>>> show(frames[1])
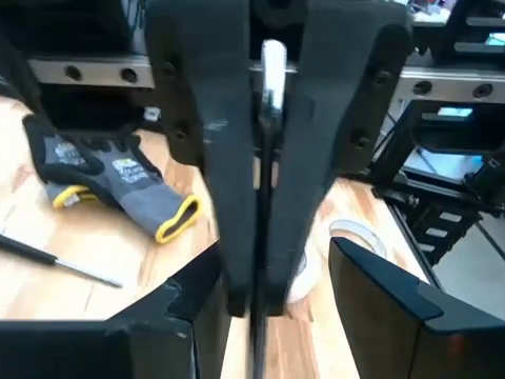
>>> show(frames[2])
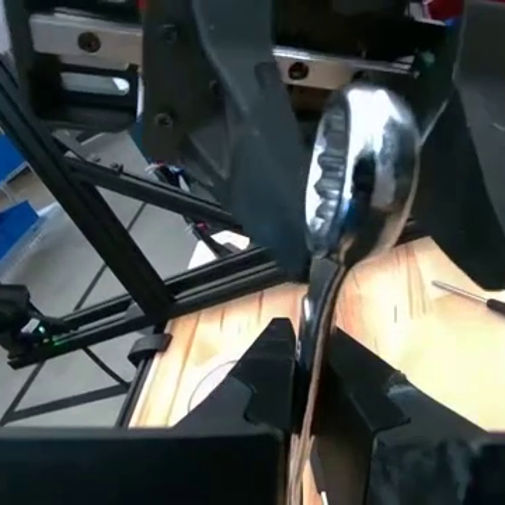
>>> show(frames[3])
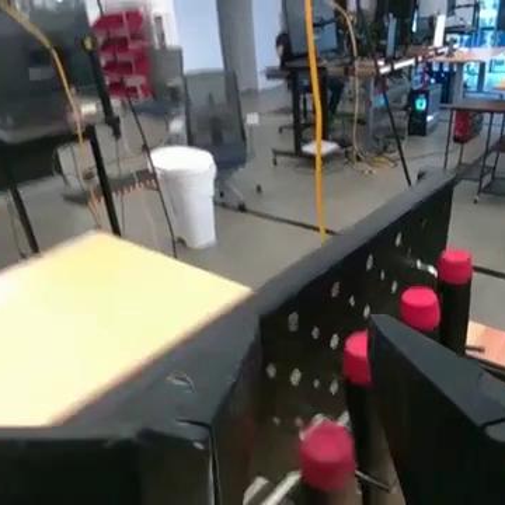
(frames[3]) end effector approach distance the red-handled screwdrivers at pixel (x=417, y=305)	5.2 centimetres
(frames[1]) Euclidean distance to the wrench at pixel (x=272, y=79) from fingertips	5.4 centimetres
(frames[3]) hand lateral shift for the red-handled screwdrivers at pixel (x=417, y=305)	Right by 3.9 centimetres
